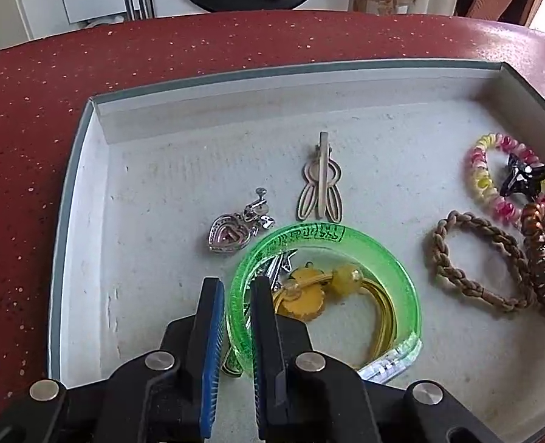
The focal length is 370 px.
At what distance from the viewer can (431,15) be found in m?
0.348

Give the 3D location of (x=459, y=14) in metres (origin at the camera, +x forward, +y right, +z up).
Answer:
(0.698, 0.448, 0.466)

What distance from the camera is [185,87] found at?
19.4cm

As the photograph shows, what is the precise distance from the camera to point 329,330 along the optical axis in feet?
0.483

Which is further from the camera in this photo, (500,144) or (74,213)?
(500,144)

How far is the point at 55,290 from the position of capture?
0.119 meters

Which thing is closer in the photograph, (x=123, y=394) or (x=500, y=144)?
(x=123, y=394)

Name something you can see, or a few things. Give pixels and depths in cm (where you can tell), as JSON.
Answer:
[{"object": "heart pendant", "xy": [225, 233], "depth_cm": 16.9}, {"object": "pink-and-yellow spiral tie", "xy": [486, 143]}, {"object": "yellow beaded hair tie", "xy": [347, 277]}, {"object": "braided brown band", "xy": [479, 262]}, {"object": "brown spiral hair tie", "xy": [539, 257]}, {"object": "clear green bangle", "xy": [393, 262]}]

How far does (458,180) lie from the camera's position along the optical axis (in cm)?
19.7

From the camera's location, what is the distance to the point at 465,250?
16.9cm

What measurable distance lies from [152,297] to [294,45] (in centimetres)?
23.6

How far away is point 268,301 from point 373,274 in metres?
0.062

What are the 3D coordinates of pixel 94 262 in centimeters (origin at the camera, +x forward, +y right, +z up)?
(15.8, -8.1, -2.0)

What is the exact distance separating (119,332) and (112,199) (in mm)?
73

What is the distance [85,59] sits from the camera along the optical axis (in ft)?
0.912

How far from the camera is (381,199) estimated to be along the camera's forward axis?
187mm

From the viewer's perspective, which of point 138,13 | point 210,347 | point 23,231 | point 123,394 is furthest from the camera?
point 138,13

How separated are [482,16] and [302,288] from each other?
32.39 inches
